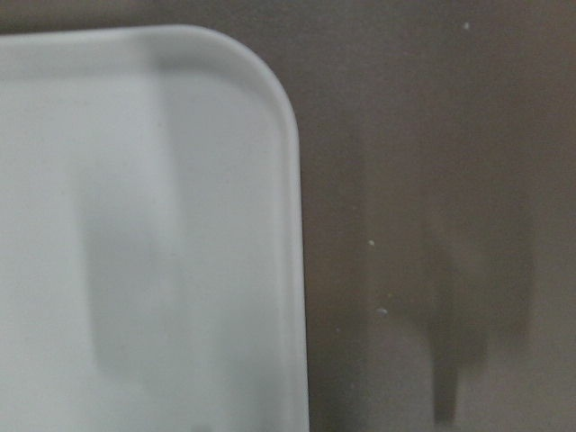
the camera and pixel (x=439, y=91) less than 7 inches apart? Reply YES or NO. YES.
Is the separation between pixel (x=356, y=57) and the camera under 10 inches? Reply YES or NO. YES.
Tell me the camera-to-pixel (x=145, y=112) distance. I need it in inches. 5.4
